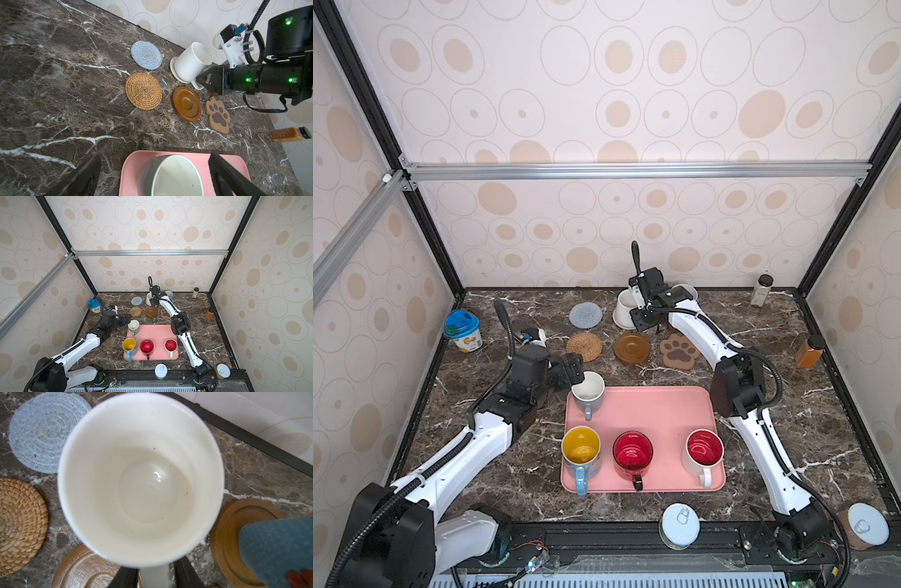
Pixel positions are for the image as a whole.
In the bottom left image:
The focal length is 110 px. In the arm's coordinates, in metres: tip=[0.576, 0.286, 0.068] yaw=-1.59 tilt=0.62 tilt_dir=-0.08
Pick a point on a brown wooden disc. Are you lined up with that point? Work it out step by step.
Brown wooden disc: pixel (225, 536)
Spot straight below the gripper: (153, 537)
Error right in the image ≈ 0.090 m
Error up in the image ≈ 0.002 m
Image right, in the arm's axes = (cos(yaw), sin(yaw)) = (cos(-1.59), sin(-1.59)) = (-0.019, -1.000)
Image up, in the arm's axes = (-sin(yaw), cos(yaw)) = (1.000, -0.019)
Move = error right × image right + error up × image up = 0.090 × (-0.019, -1.000) + 0.002 × (1.000, -0.019) = (0.000, -0.090) m
Target = tip + move = (0.576, 0.286) + (0.000, -0.090) = (0.576, 0.196) m
Distance to move = √(0.000² + (-0.090)²) = 0.090 m
Lined up (within 0.02 m)? 0.090 ≥ 0.02, so no
